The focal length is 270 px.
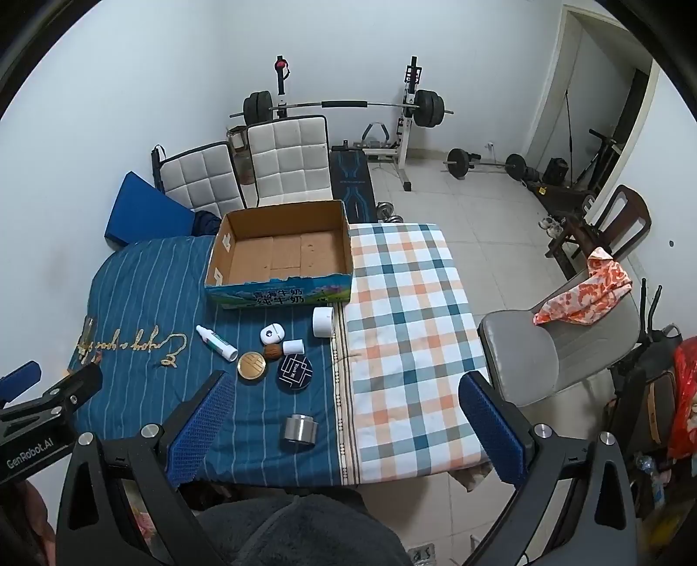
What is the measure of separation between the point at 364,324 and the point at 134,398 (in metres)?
0.585

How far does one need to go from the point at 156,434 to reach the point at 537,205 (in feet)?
9.630

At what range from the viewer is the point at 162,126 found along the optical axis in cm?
86.5

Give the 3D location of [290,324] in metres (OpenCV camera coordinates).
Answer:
(-0.125, 0.072, 0.581)

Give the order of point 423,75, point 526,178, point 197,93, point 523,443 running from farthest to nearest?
point 526,178 → point 423,75 → point 197,93 → point 523,443

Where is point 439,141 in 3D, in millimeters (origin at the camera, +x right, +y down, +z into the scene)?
(831, -1370, 2116)

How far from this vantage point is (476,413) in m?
0.096

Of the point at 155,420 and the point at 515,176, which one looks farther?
the point at 515,176

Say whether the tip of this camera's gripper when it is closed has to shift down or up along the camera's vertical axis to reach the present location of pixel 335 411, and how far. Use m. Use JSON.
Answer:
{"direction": "down", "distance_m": 0.190}

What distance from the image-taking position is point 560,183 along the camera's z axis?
2247mm

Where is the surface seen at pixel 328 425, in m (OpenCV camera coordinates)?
(-0.037, 0.249, 0.461)

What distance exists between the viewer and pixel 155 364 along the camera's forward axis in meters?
0.506

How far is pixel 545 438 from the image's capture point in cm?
6.2

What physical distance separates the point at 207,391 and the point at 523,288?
1908 mm

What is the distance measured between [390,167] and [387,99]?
0.626 m

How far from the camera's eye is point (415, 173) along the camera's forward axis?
7.060ft

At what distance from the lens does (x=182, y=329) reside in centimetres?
56.1

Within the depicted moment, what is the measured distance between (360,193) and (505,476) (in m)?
1.808

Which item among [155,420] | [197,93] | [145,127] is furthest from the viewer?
[197,93]

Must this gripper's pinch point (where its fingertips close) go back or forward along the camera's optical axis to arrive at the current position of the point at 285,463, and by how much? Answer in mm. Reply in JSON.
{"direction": "forward", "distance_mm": 279}

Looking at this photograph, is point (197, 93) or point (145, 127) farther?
point (197, 93)

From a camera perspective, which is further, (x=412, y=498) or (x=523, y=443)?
(x=412, y=498)

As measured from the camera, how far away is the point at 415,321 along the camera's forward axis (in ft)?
1.942

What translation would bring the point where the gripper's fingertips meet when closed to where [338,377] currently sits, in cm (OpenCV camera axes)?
(-2.1, 13.4, 38.8)

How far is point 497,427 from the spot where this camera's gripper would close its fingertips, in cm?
7.4

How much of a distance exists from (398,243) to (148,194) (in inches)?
37.48

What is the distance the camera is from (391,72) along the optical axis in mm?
1562
